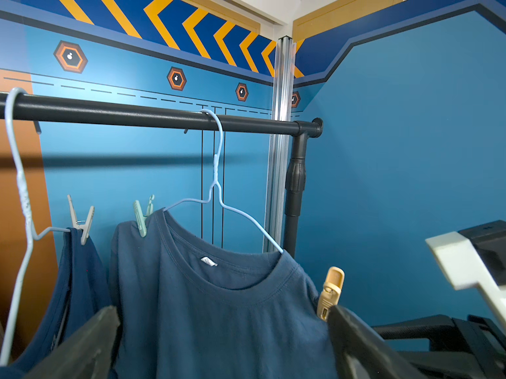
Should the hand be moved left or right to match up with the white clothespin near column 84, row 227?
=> left
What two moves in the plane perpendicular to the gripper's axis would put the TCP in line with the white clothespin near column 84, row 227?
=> left by 21.4 cm, then down by 11.0 cm
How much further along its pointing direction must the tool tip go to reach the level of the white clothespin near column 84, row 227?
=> 21.9 cm
